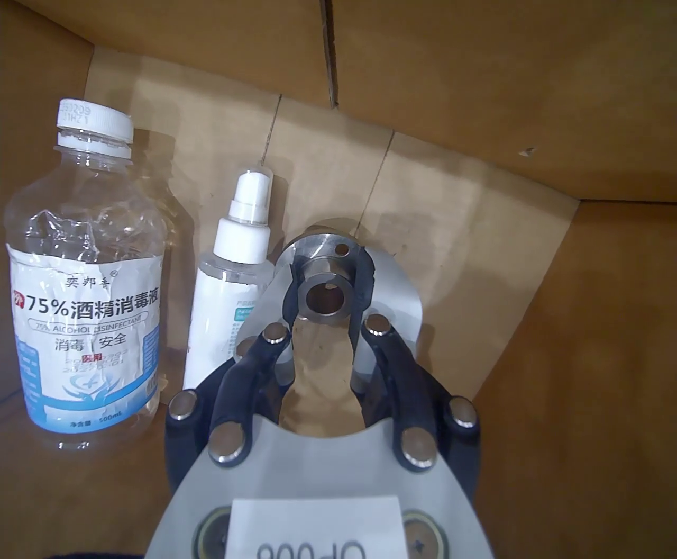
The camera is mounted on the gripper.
How far does the slim spray bottle located at <227, 297> lie from the point of view of this shot? roughly 0.120 meters
distance camera the large bottle located at <84, 297> roughly 0.103 meters
How far away from the viewer does the spot at <255, 168> sit? roughly 0.129 meters
need distance the slim spray bottle located at <227, 297> to the spot at <327, 257> roughly 0.051 meters
Find the depth of the spot at <91, 512>. roughly 0.112 meters
what depth is the spot at <459, 254> at roughly 0.139 meters
distance from camera to the spot at <535, 106>? roughly 0.066 meters
